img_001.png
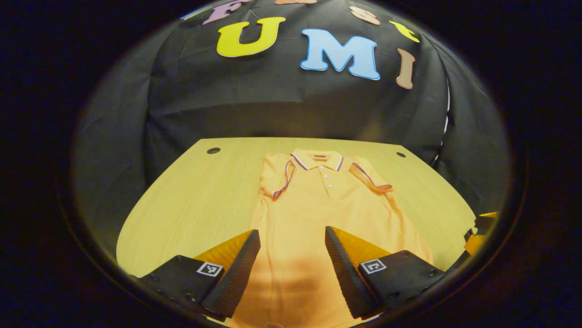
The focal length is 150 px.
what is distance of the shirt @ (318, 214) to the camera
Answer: The shirt @ (318, 214) has a depth from the camera of 0.276 m.
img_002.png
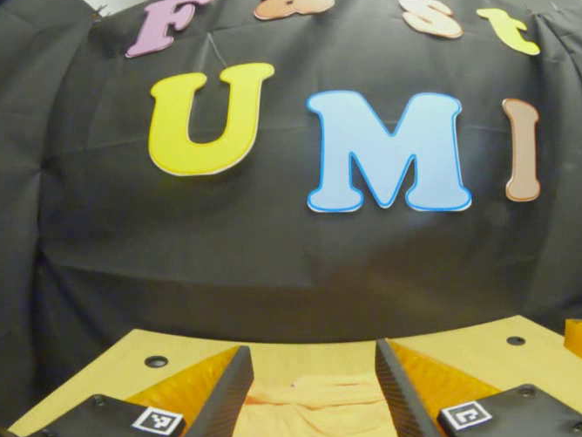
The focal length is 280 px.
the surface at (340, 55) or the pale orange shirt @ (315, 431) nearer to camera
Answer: Between the surface at (340, 55) and the pale orange shirt @ (315, 431), the one closer to the camera is the pale orange shirt @ (315, 431).
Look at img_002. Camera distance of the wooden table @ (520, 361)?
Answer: Looking through the camera, the wooden table @ (520, 361) is about 0.385 m away.
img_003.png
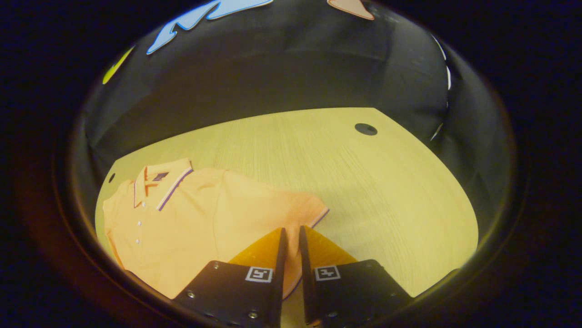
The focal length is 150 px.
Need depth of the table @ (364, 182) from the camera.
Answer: The camera depth at the table @ (364, 182) is 0.182 m.
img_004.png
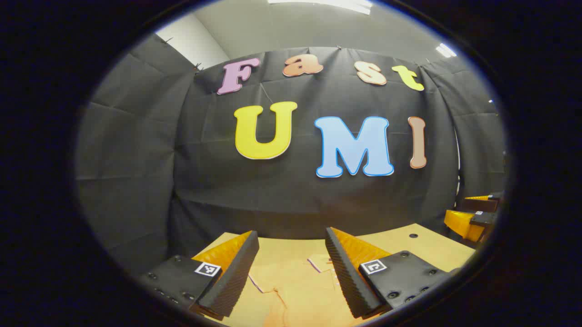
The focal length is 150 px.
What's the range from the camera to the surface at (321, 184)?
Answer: The surface at (321, 184) appears at a camera distance of 0.699 m.
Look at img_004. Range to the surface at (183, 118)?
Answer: From the lens, the surface at (183, 118) is about 0.836 m away.
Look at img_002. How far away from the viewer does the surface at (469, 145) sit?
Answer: The surface at (469, 145) has a depth from the camera of 0.604 m.
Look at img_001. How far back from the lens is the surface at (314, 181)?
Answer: Judging by eye, the surface at (314, 181) is 0.382 m from the camera.
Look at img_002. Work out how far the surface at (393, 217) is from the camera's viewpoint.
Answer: Relative to the camera, the surface at (393, 217) sits at a depth of 0.622 m.
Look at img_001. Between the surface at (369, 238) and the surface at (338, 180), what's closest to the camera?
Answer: Looking at the surface at (369, 238) and the surface at (338, 180), what sits nearer the lens is the surface at (369, 238).
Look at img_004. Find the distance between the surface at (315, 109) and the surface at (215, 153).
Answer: The estimated distance from the surface at (215, 153) to the surface at (315, 109) is 0.642 m.
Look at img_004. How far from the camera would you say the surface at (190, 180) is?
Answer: The depth of the surface at (190, 180) is 0.777 m.
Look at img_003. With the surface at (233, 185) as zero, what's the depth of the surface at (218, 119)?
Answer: Compared with the surface at (233, 185), the surface at (218, 119) is farther from the lens by 0.141 m.
